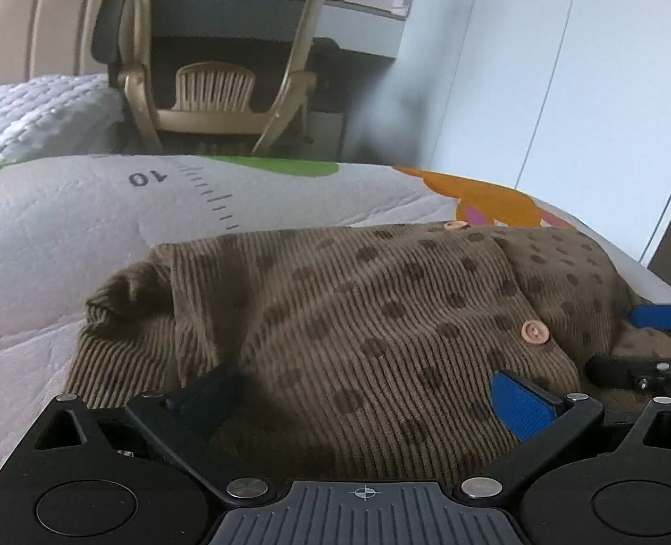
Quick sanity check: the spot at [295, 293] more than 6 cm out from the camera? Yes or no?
yes
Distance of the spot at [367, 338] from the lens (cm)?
about 13.1 cm
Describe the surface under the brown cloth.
The cloth is on a white, soft-looking sheet or mat printed with colourful shapes and ruler-like markings.
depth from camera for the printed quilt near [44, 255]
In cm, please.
about 20.9 cm
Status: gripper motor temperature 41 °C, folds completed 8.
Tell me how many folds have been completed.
8 folds have been completed.
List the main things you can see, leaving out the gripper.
I can see a brown spotted ribbed cloth with buttons, a white printed sheet or mat, a beige chair, and pale panels on the right.
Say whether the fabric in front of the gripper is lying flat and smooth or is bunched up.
The fabric is bunched up, with folds and creases in it.
